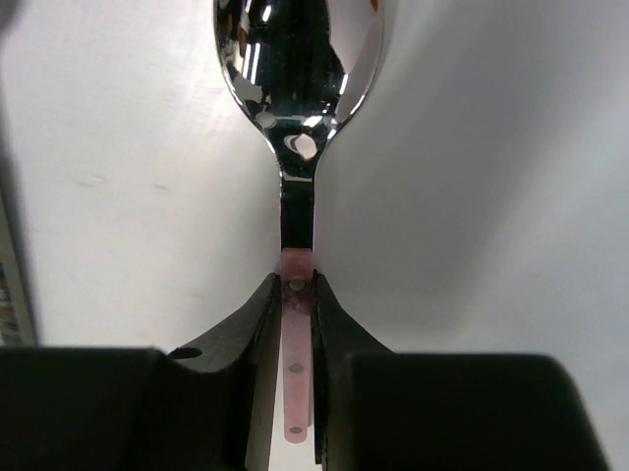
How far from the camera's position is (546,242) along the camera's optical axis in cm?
13.0

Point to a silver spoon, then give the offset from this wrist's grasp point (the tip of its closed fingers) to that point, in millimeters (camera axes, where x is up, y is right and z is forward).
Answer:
[297,88], offset (57, 2, -47)

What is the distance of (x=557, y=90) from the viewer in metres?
0.106

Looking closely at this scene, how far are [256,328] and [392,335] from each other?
0.083 meters

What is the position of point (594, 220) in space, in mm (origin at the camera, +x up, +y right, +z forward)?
(7, 91, 124)

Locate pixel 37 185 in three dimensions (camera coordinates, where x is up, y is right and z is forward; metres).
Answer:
(0.020, -0.101, 0.139)

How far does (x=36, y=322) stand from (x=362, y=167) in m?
0.165

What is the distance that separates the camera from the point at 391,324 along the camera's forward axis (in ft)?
0.511

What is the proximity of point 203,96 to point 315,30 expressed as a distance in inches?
1.60

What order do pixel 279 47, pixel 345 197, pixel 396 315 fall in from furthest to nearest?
pixel 396 315
pixel 345 197
pixel 279 47

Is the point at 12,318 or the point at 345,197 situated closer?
the point at 345,197

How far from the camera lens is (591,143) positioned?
11.2cm

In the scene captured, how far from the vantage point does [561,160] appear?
0.116m

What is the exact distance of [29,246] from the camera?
0.153m

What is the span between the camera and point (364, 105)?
11.3cm

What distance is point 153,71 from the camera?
0.114m

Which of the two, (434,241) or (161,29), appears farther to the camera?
(434,241)

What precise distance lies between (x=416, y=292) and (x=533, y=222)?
0.154 ft
